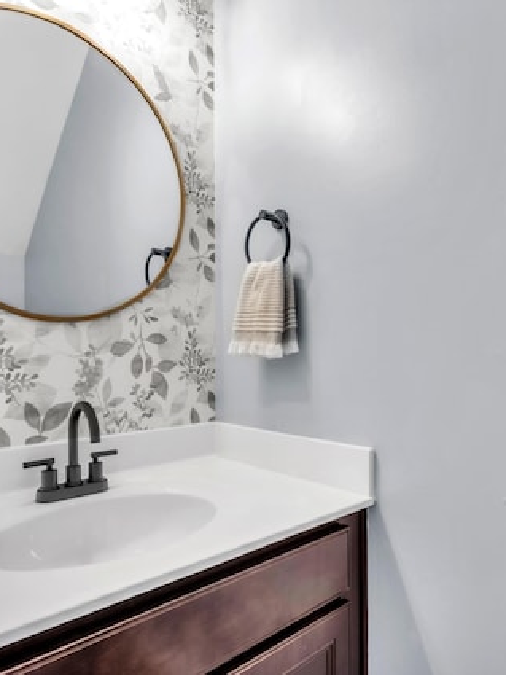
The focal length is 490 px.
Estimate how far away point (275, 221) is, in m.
1.289
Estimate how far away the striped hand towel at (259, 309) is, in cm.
124.5
